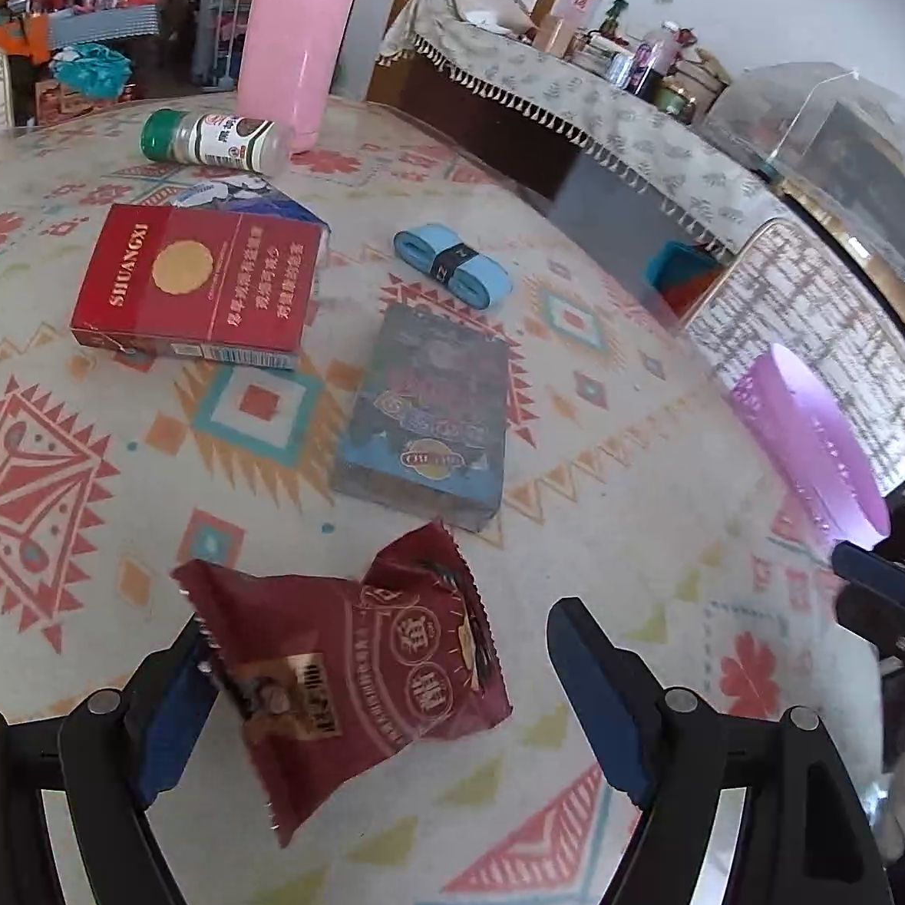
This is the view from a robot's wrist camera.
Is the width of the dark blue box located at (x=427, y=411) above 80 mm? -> No
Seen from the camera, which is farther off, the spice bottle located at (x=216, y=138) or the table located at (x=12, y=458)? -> The spice bottle
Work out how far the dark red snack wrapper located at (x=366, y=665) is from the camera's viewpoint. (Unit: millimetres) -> 97 mm
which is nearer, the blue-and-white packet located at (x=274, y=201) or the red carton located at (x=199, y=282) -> The red carton
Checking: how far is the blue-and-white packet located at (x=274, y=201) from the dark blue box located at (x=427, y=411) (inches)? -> 6 in
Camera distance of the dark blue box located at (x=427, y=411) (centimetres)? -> 16 cm
